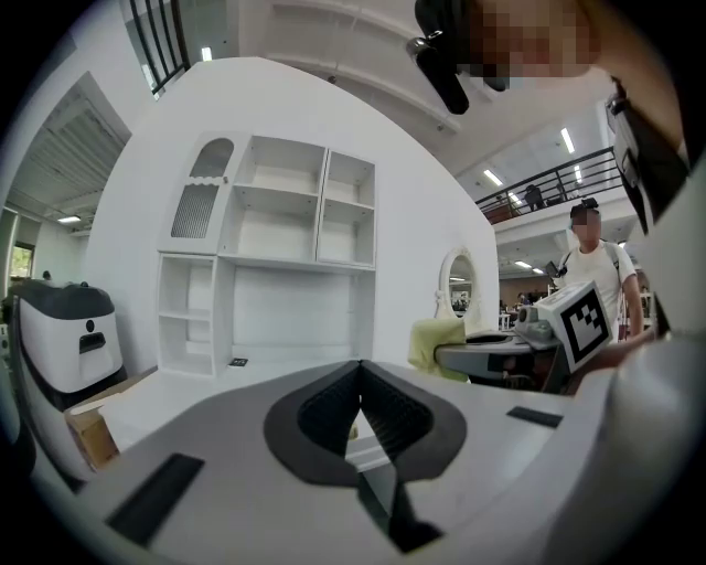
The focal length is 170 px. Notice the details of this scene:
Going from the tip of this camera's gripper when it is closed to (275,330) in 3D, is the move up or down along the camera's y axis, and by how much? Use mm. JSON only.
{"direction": "down", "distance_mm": 218}

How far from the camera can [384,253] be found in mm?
1092

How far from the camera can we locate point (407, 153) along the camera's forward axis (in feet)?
4.175

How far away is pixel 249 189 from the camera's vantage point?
2.034 ft

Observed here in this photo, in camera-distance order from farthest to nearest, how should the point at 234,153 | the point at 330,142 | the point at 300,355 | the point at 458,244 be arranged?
the point at 458,244, the point at 330,142, the point at 300,355, the point at 234,153

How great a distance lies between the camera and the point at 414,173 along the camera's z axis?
1.274 m

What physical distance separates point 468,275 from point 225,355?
6.407 ft

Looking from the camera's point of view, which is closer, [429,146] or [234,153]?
[234,153]

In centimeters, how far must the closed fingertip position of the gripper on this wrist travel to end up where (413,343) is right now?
10.2

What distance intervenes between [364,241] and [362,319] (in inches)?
16.98

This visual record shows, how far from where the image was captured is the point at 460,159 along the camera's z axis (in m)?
3.738

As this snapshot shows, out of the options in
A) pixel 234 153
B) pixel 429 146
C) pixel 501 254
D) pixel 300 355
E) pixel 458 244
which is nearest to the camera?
pixel 234 153

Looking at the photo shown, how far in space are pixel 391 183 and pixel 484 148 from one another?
183.87 inches

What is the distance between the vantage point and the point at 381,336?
1.048 m

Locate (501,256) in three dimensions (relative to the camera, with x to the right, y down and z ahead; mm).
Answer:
(4889, -826, 4517)

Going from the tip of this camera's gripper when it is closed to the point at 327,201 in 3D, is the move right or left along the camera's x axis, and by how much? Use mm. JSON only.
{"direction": "left", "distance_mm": 144}

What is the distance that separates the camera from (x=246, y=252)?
79.9cm

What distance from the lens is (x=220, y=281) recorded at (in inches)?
23.24

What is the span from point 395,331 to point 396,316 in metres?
0.107

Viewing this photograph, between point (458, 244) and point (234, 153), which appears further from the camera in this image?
point (458, 244)

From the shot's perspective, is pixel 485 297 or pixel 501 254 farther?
pixel 501 254

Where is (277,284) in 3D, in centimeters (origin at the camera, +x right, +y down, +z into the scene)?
(-42.8, 1.7, 86.5)

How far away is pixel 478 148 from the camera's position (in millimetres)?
3160

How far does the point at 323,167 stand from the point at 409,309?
103.7 centimetres

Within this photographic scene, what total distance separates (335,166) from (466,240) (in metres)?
1.408

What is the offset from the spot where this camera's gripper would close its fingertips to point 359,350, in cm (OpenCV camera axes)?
(1.2, 34.0, 79.4)

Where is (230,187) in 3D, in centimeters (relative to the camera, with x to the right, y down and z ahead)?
(-53.7, -40.4, 55.8)
